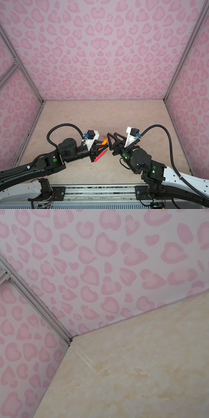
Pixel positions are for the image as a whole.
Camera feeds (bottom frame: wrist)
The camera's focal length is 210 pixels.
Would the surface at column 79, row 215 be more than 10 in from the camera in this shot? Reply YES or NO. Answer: YES
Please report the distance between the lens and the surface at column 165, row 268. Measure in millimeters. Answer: 677 mm
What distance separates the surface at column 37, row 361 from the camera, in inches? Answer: 33.9 in
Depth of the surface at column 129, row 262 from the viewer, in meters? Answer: 0.697 m
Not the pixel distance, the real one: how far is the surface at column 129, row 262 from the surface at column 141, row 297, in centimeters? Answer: 12.6 cm
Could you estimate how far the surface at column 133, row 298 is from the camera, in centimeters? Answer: 77.0 cm
